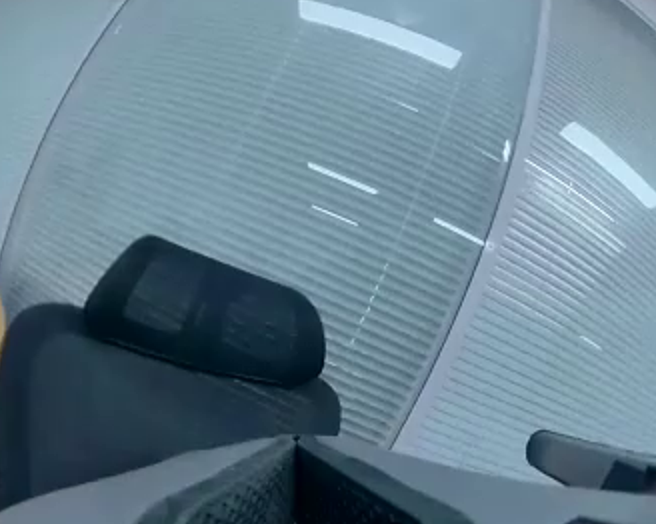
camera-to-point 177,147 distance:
590 millimeters
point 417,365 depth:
575 millimeters
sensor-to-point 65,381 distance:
278 millimeters
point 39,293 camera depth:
549 millimeters
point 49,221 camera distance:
562 millimeters
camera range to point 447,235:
597 millimeters
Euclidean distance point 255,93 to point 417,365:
663 millimeters
